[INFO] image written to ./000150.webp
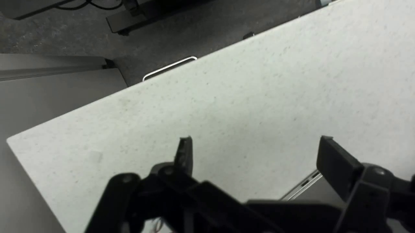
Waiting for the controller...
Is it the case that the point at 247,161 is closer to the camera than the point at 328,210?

no

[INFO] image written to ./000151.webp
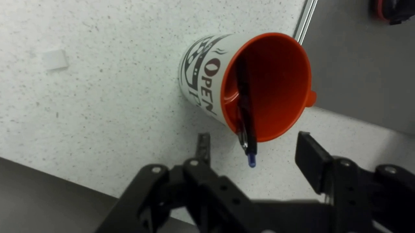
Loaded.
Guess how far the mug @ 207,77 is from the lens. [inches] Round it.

7 in

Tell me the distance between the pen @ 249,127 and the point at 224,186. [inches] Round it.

4 in

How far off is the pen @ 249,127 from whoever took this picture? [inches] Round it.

7 in

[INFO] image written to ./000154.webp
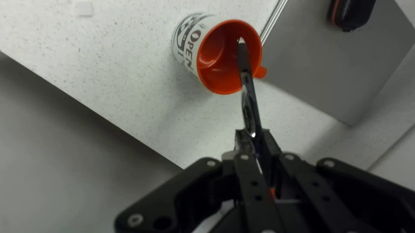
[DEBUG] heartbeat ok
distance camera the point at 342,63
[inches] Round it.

18 in

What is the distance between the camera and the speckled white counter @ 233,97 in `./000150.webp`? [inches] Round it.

13 in

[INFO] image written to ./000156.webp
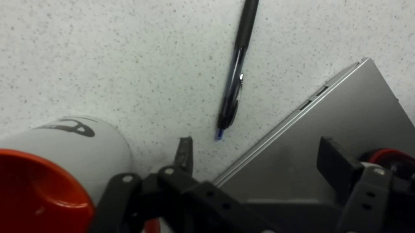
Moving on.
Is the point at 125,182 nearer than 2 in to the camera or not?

no

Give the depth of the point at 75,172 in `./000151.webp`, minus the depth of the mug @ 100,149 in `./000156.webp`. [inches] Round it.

3 in

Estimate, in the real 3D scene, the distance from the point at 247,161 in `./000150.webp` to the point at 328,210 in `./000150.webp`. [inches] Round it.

10 in

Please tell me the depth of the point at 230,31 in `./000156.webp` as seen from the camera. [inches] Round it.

8 in

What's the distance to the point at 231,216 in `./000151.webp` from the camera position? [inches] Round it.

3 in

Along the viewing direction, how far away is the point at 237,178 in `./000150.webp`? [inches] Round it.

14 in

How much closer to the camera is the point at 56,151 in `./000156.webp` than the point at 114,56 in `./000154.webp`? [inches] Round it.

7 in

